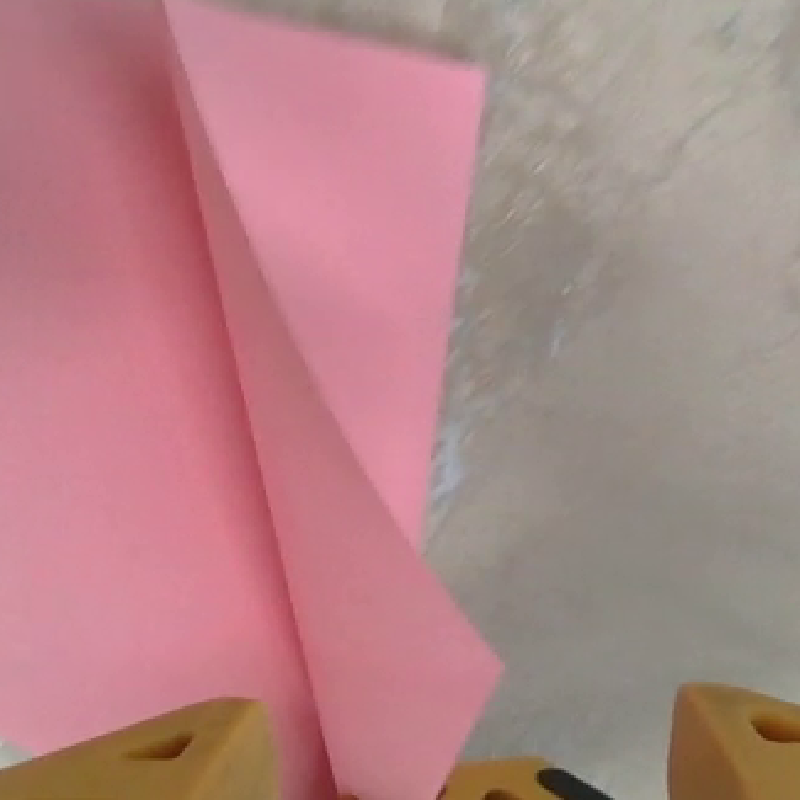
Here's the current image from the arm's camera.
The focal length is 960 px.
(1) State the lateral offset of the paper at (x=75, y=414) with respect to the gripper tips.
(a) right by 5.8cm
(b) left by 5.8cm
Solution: b
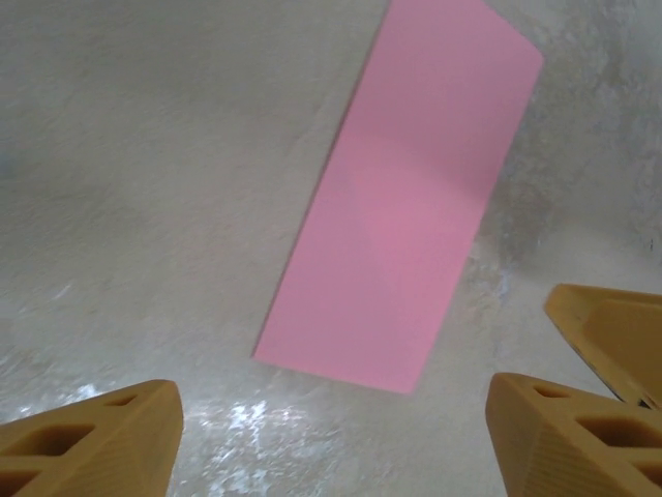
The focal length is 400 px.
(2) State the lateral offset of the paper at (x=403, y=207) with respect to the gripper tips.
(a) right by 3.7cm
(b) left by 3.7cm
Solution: a
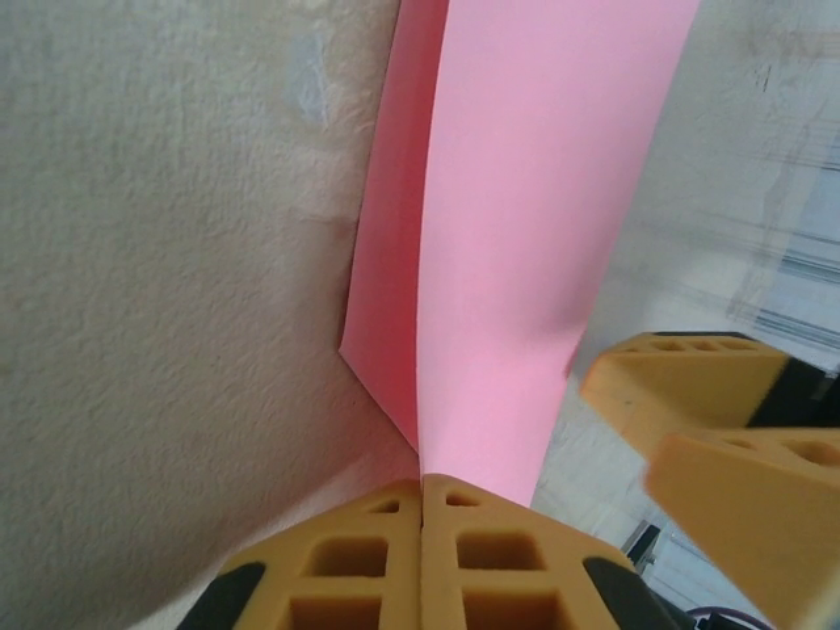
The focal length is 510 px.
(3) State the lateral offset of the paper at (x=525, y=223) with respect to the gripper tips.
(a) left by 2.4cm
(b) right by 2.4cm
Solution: b
